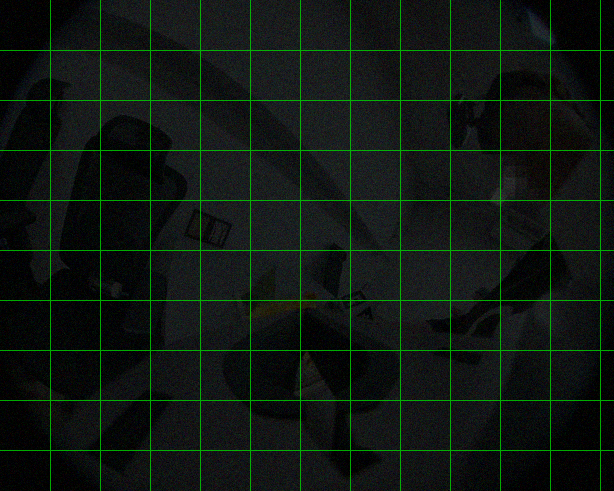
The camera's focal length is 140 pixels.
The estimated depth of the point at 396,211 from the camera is 83 in.
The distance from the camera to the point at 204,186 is 25 in.
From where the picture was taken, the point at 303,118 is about 26 in away.
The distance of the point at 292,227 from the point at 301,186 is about 12 in.
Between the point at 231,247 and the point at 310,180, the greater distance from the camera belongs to the point at 310,180.
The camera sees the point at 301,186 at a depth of 40 in.
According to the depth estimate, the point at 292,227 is 43 in from the camera.
